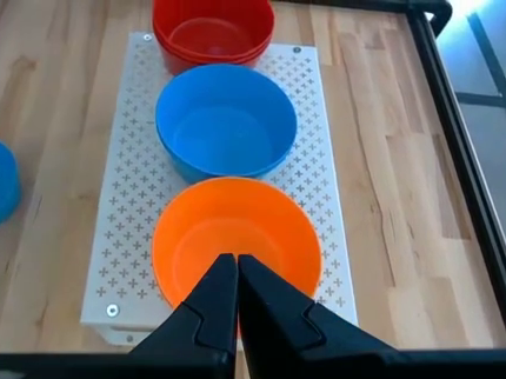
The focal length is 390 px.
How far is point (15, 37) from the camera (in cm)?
59.7
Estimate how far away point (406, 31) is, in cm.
68.4
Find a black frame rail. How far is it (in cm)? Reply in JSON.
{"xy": [497, 247], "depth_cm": 48.6}
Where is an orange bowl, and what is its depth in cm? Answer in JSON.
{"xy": [232, 215], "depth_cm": 30.2}
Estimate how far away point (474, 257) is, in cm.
49.0
